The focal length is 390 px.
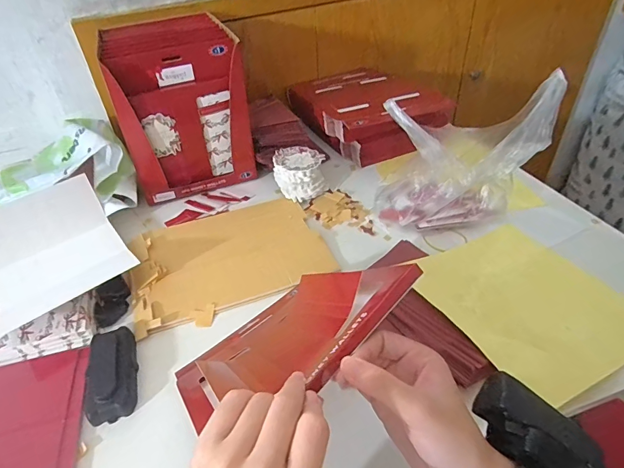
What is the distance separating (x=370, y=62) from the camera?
943 mm

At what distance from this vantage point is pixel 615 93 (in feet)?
3.952

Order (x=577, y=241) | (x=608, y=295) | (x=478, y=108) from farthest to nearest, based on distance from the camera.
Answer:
(x=478, y=108) → (x=577, y=241) → (x=608, y=295)

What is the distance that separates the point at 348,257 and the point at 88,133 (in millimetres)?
470

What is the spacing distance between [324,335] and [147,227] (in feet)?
1.412

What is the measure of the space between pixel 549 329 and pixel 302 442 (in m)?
0.361

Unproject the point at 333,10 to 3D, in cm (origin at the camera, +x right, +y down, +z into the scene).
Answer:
(4.2, -47.1, 83.6)

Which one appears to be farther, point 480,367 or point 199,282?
point 199,282

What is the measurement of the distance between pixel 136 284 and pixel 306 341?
1.021 feet

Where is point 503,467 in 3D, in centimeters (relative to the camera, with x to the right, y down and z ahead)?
(11.6, 14.3, 25.1)

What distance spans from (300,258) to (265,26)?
0.524m

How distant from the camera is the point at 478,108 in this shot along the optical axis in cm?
114.8

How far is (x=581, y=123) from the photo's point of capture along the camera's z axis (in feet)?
4.293

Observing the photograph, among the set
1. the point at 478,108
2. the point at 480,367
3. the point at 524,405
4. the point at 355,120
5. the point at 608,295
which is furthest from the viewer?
the point at 478,108

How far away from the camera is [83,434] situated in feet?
1.269

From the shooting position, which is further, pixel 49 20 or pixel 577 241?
pixel 49 20

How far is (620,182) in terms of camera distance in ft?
4.109

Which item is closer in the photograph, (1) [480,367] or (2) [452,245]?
(1) [480,367]

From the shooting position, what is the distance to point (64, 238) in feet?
1.883

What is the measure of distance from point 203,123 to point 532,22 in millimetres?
920

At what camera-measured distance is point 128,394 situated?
0.408 m

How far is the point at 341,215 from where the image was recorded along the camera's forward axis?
2.074ft

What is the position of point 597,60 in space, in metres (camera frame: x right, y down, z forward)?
(0.825, -0.506, 1.216)
